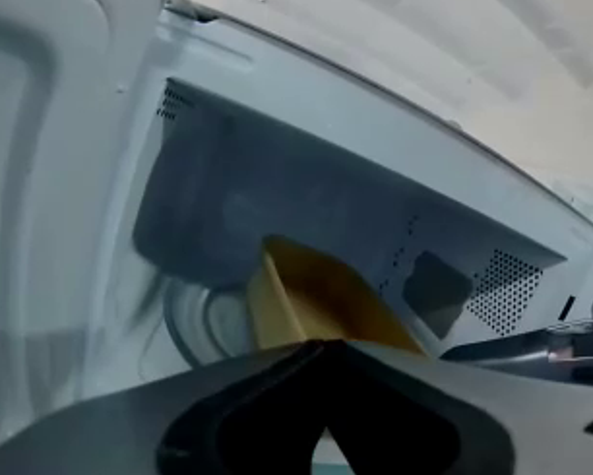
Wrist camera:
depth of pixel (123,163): 11.4 cm
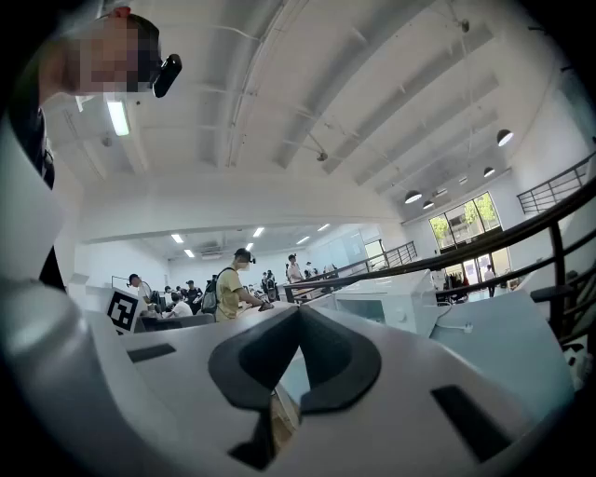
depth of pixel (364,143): 301.7 cm
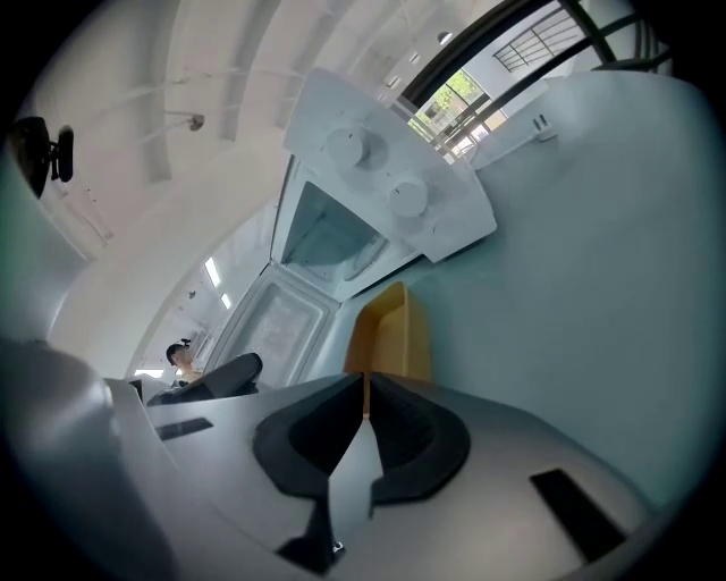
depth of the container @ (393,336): 24.1 cm
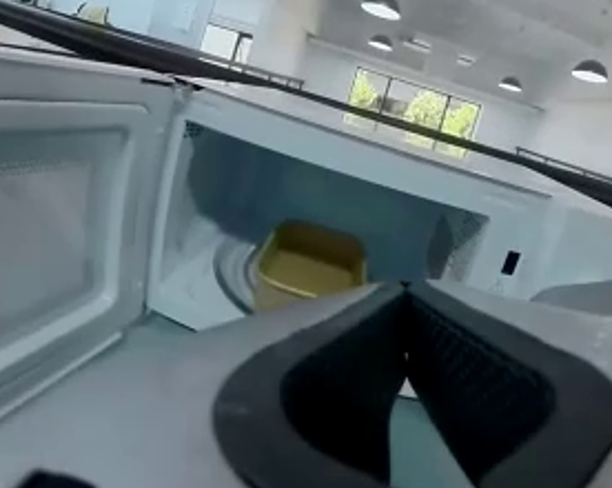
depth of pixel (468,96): 511.7 cm
